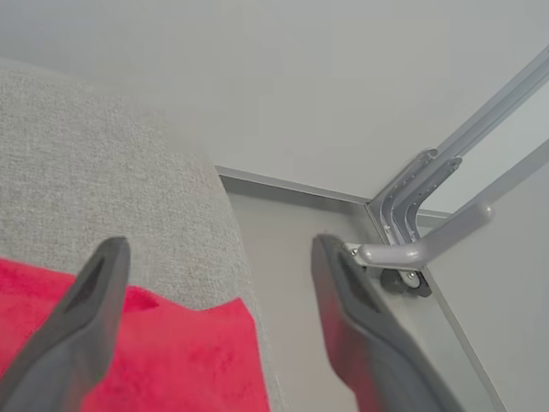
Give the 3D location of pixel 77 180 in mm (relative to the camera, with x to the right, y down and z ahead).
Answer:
(-106, -14, 234)

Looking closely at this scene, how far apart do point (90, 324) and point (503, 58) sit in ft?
2.424

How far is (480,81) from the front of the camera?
0.708 meters

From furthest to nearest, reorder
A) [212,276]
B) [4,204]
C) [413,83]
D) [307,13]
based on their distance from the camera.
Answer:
1. [413,83]
2. [307,13]
3. [212,276]
4. [4,204]

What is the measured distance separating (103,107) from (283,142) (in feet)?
1.426

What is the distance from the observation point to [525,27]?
0.650 m

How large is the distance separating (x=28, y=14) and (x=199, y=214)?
0.368 m

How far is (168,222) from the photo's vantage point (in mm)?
254

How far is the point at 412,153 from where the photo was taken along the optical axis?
2.624ft

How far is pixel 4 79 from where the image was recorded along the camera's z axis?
260 mm

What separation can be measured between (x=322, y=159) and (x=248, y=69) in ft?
0.735

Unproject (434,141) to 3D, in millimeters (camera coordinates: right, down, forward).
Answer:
(259, -106, 786)

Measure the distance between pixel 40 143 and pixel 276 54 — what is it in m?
0.405

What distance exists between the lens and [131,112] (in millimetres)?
308

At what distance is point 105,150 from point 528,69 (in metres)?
0.671

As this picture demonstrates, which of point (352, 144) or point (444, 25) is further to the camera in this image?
point (352, 144)

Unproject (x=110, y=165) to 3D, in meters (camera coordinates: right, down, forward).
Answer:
(-0.096, -0.024, 0.258)

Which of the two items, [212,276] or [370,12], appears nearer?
[212,276]

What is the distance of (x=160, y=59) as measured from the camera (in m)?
0.551

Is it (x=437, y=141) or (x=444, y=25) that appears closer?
(x=444, y=25)

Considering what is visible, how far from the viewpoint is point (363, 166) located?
79.7 cm

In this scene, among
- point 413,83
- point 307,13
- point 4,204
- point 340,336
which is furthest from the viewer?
point 413,83

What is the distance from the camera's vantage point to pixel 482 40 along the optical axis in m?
0.648
